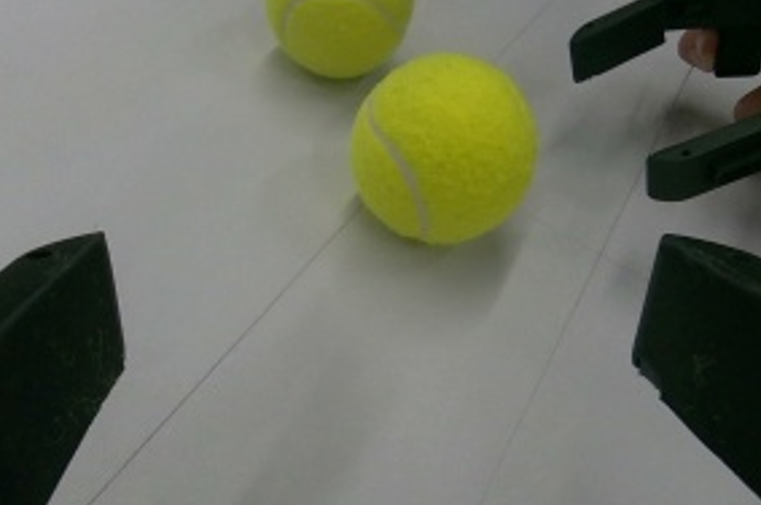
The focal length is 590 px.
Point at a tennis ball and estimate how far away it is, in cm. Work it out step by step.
Location: (340, 25)
Edges: (275, 33), (402, 33)
Size in the image = 402 - 275 = 127 px
Actual size: about 5.5 cm
Depth = focal length * actual size / size in the image = 590 * 5.5 / 127 = 25.6 cm
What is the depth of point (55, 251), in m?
0.086
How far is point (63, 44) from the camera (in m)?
0.264
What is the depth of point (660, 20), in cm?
25.3
